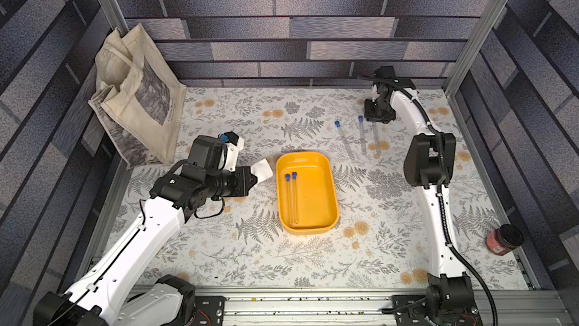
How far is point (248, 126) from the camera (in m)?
1.12
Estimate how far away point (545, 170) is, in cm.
81.1
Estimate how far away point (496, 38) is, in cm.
101.4
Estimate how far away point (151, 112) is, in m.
0.98
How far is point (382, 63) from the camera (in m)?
1.19
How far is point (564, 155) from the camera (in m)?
0.76
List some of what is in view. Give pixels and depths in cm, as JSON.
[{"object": "beige canvas tote bag", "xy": [138, 99], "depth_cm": 91.9}]
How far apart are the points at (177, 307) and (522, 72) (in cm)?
105.5
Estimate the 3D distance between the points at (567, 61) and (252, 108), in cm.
90.2
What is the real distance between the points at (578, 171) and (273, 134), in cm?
80.8
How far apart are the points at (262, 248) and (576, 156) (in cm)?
78.9
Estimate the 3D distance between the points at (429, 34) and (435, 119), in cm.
30.3
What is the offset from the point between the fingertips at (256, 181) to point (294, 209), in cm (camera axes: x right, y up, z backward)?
10.1, -10.6, -12.0
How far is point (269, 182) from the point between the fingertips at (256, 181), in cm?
19.0
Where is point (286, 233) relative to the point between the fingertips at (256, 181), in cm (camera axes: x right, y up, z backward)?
7.7, -16.3, -8.1
